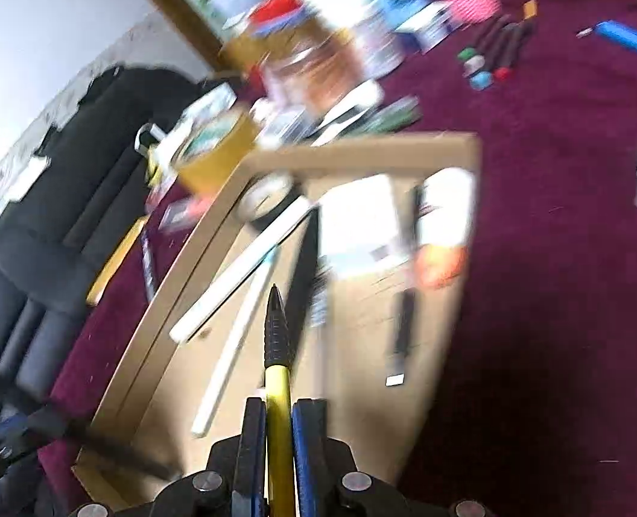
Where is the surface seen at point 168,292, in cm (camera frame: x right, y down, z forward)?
(-11.7, 2.5, 27.4)

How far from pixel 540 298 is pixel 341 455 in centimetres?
15.0

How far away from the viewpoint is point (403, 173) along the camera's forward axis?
26.3 cm

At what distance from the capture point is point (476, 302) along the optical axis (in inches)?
7.61

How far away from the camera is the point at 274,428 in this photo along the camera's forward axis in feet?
0.35

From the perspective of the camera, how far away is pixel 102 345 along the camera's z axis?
13.00 inches

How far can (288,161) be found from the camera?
0.31 metres

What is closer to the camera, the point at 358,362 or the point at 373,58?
the point at 358,362

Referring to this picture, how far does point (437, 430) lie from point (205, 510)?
0.13 metres

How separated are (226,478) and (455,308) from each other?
0.16 metres

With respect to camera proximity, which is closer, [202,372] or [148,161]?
[202,372]

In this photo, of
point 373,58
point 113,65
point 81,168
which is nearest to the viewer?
point 373,58

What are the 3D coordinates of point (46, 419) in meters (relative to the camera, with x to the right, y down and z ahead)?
(-0.140, 0.080, 0.140)

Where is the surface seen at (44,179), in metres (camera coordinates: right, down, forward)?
(-0.874, -0.297, 0.951)

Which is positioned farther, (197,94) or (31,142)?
(197,94)

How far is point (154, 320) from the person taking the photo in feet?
0.86

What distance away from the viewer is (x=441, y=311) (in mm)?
198

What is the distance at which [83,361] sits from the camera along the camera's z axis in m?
0.33

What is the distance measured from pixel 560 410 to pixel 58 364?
119.5 centimetres

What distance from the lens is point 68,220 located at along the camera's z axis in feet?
3.23

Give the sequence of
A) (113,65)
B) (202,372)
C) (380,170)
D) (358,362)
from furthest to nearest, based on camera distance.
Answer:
1. (113,65)
2. (380,170)
3. (202,372)
4. (358,362)

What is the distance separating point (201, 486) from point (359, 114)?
1.070 feet

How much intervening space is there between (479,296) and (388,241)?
0.06 metres
